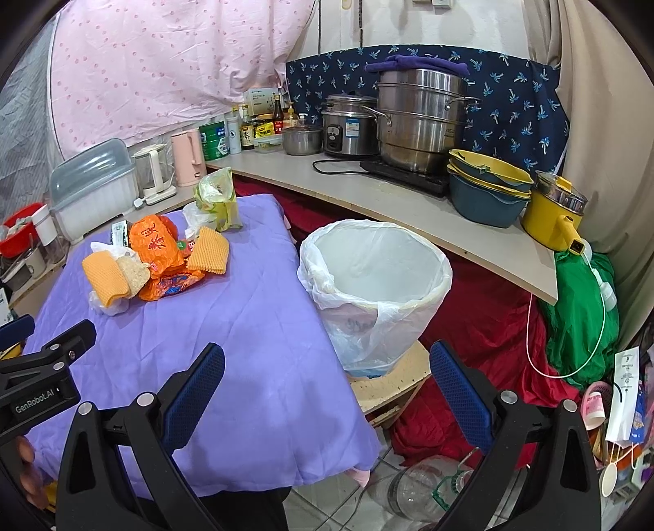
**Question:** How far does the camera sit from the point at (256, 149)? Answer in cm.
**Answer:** 107.0

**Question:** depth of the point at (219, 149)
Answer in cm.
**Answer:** 102.0

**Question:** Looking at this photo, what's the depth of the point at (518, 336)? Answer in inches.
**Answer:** 21.1

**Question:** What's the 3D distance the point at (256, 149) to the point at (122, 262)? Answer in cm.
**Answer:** 92.4

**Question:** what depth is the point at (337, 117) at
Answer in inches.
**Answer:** 32.0

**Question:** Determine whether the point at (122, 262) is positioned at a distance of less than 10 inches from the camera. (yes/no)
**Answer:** no

